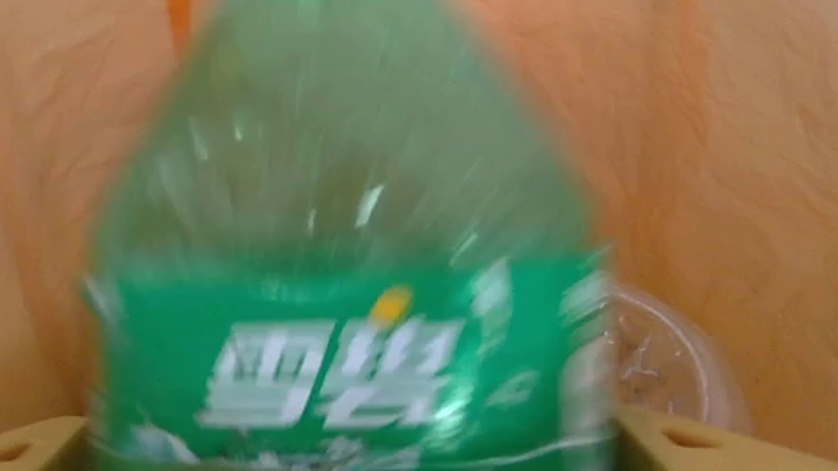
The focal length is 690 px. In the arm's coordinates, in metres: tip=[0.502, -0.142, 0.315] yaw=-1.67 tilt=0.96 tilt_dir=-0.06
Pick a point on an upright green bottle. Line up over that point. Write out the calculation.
Upright green bottle: pixel (342, 213)
Where the gripper would land: (340, 442)
Offset right in the picture ~ 0.002 m
Offset up in the picture ~ 0.019 m
Picture right, in the arm's axes = (cos(yaw), sin(yaw)) = (cos(-1.67), sin(-1.67)) = (-0.099, -0.995)
Picture up, in the arm's axes = (-sin(yaw), cos(yaw)) = (0.995, -0.099)
Move = offset right * picture right + offset up * picture up = 0.002 * (-0.099, -0.995) + 0.019 * (0.995, -0.099) = (0.019, -0.004) m
Target = tip + move = (0.502, -0.142) + (0.019, -0.004) = (0.521, -0.146) m
Distance to move = sqrt(0.019**2 + (-0.004)**2) = 0.019 m
Lined up before moving (within 0.02 m)? 0.019 < 0.02, so yes
